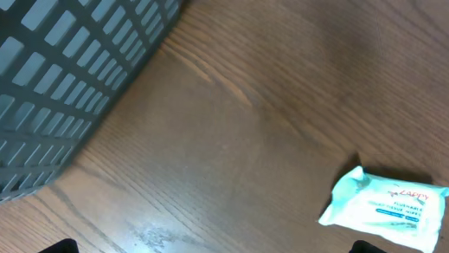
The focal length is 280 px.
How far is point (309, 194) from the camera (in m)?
0.363
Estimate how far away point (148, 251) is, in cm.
37.0
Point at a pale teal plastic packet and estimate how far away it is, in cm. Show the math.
Pixel: (391, 208)
Opposite edges: (332, 190), (440, 222)
Size in the image = √((440 - 332)² + (222 - 190)²) = 113 px
Real size ≈ 12.8 cm
Depth = focal length × real size / size in the image = 280 × 12.8 / 113 = 31.7 cm
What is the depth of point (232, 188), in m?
0.368
